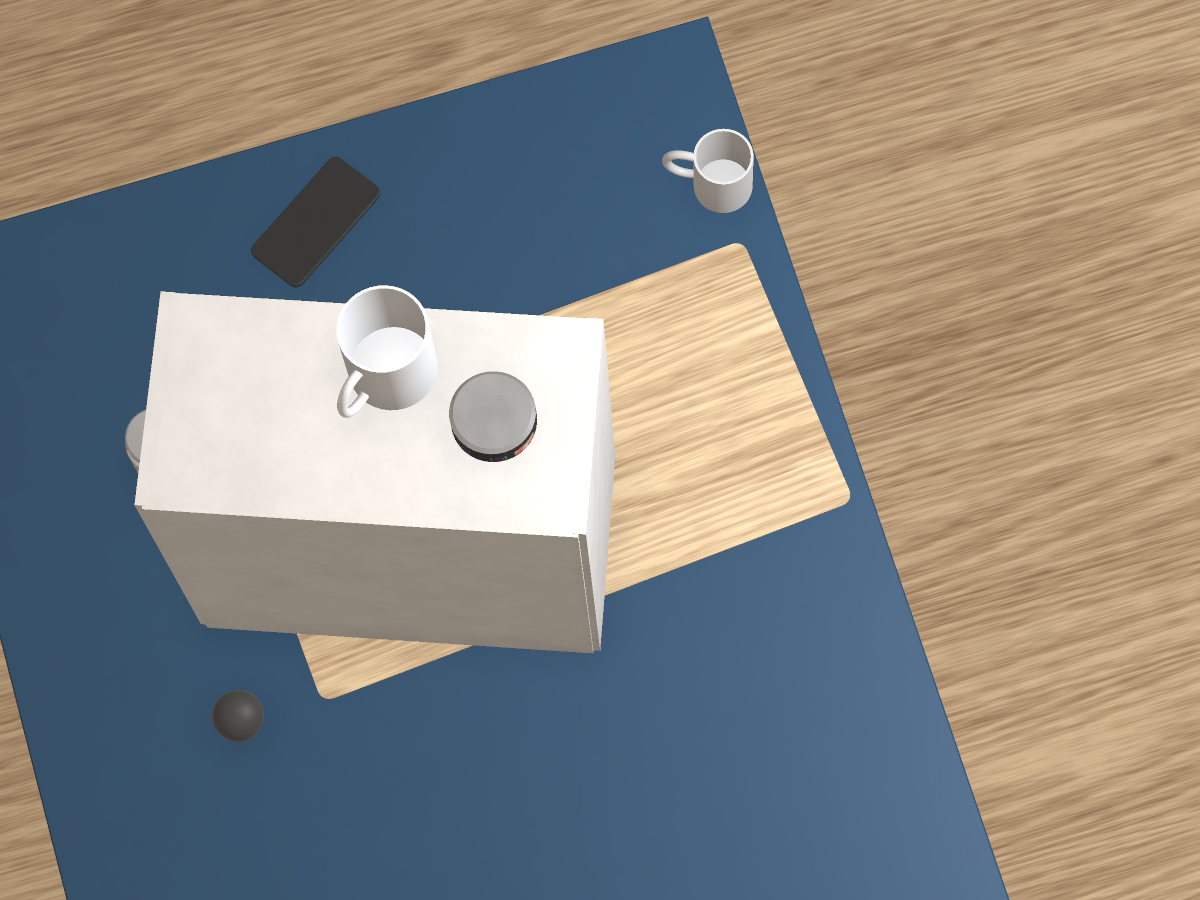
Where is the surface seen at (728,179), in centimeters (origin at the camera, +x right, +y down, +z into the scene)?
(14.8, -31.1, 392.7)

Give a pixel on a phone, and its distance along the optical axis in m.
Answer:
(315, 222), 3.922 m

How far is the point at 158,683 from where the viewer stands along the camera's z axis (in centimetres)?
377.1

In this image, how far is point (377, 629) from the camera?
373.5 cm

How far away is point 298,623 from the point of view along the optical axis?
373.7 centimetres

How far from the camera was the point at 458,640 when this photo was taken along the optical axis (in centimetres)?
375.4

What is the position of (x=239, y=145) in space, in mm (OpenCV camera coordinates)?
(-492, -415, 4656)

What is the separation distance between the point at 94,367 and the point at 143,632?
319mm

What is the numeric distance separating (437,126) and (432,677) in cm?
65.7

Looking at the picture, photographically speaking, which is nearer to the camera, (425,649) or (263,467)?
(263,467)

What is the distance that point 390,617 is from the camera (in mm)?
3680

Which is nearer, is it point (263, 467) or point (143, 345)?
point (263, 467)

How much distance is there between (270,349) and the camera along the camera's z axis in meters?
3.39

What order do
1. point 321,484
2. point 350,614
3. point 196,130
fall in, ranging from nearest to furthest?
point 321,484 < point 350,614 < point 196,130

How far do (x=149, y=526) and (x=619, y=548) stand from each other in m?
0.61

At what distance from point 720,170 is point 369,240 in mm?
412

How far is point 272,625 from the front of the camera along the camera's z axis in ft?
12.32

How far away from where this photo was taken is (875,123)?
182.60 inches

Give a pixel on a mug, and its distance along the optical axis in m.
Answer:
(385, 350), 3.385 m
